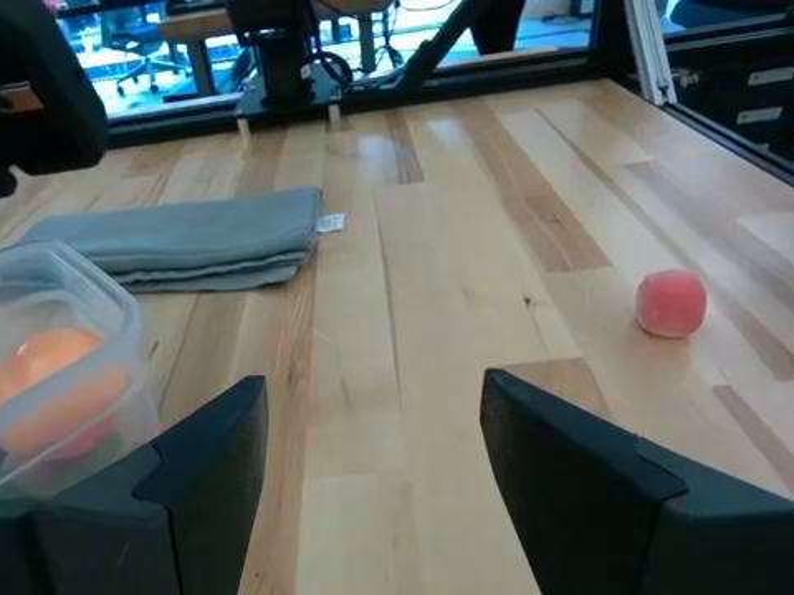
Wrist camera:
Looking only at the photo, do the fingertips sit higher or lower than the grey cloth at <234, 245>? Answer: lower
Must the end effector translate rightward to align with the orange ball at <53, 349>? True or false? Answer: false
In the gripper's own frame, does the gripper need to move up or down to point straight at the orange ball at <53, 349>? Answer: down
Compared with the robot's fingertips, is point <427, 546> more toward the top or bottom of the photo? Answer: bottom
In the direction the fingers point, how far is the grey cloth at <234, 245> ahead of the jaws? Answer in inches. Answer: 10.8 inches
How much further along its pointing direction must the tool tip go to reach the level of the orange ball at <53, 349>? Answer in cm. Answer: 8.7 centimetres
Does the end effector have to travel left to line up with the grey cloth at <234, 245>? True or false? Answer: true
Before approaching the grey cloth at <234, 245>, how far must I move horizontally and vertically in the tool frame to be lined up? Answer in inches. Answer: left 2.9 inches and down 1.4 inches
